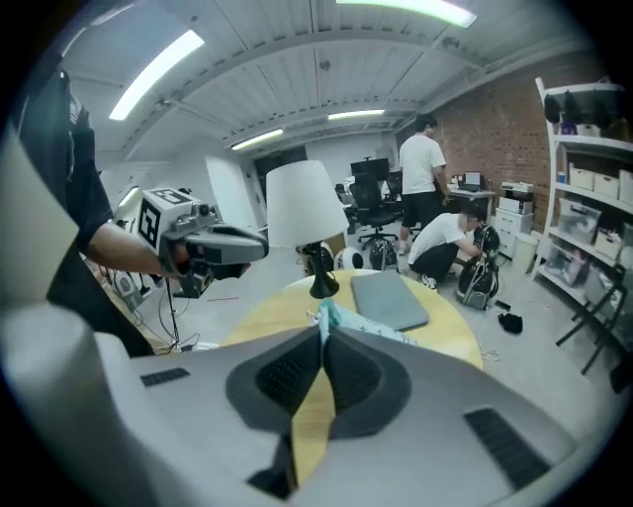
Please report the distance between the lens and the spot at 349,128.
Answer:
Roughly 12.3 feet.
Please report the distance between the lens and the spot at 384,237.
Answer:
Roughly 8.4 feet.
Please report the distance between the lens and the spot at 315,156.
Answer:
Roughly 14.2 feet.
